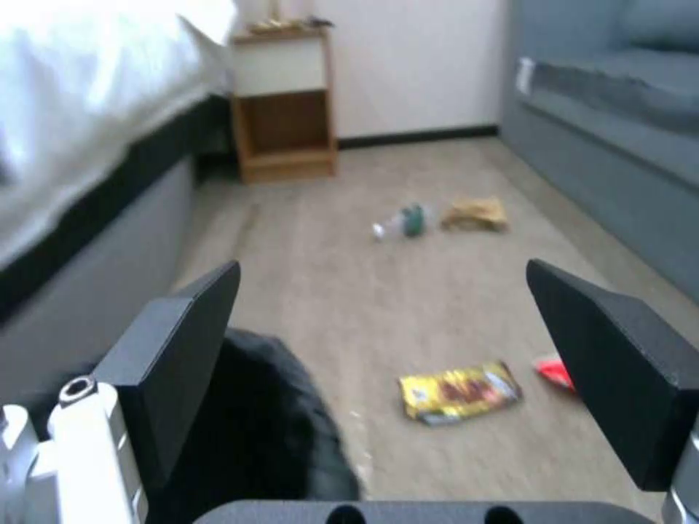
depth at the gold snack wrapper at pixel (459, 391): 61.3 cm
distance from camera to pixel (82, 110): 61.0 cm
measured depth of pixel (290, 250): 107.1 cm
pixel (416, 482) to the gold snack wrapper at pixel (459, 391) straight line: 15.2 cm
